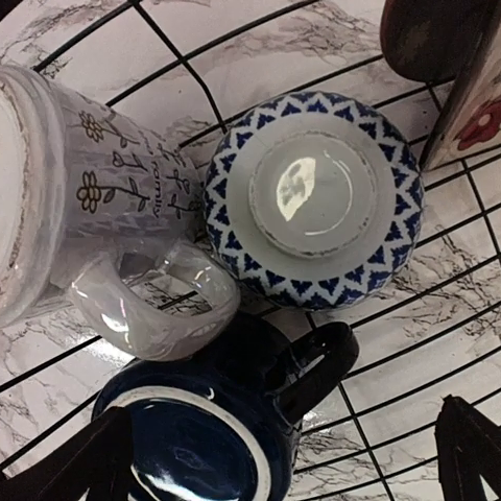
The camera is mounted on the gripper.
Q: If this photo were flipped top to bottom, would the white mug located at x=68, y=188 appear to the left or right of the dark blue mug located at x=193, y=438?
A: Left
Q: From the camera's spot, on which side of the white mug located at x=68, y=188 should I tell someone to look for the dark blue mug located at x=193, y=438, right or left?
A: Right
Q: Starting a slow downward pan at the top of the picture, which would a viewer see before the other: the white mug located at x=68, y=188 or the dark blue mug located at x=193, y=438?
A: The white mug
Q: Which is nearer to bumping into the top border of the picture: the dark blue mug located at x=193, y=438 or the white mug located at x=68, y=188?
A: The white mug
